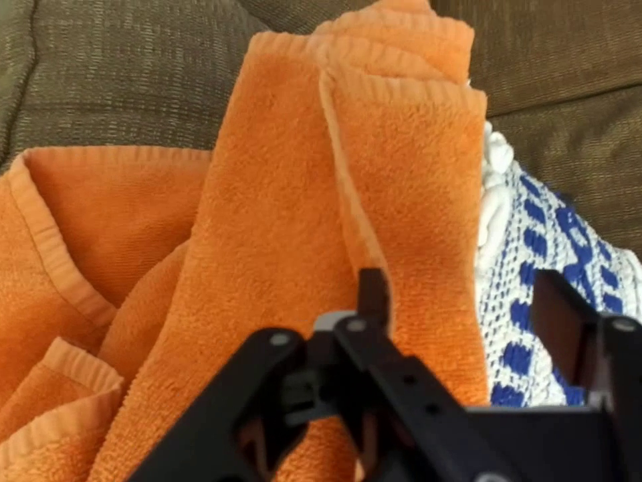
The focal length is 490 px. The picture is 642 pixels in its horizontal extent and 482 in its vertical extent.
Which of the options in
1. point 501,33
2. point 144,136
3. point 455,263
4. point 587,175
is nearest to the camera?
point 455,263

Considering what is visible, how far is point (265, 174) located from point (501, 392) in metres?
0.150

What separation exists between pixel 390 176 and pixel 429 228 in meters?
0.027

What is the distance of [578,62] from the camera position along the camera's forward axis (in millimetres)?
595

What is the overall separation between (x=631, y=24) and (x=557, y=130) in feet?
0.518

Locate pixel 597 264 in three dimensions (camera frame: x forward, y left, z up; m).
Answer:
(0.299, -0.176, -0.015)

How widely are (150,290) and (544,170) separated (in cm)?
47.8

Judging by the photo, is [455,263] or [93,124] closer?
[455,263]

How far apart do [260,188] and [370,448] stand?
5.58 inches

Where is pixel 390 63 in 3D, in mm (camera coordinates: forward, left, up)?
(236, -34, 86)

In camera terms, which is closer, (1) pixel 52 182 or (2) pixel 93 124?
(1) pixel 52 182

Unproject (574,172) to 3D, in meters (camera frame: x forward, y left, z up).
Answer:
(0.547, -0.294, 0.080)

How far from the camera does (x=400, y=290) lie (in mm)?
177

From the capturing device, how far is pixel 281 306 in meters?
0.189

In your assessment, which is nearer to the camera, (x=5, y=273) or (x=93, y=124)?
(x=5, y=273)

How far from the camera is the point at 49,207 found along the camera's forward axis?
294mm

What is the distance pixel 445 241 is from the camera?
0.189 m

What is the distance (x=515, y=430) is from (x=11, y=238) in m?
0.275

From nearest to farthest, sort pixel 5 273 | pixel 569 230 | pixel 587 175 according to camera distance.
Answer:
pixel 5 273 → pixel 569 230 → pixel 587 175

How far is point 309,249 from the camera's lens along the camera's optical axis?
196 millimetres

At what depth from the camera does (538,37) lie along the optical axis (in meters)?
0.633

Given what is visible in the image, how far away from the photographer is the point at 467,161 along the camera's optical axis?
0.209 metres

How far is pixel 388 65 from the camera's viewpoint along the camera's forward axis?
23.6cm
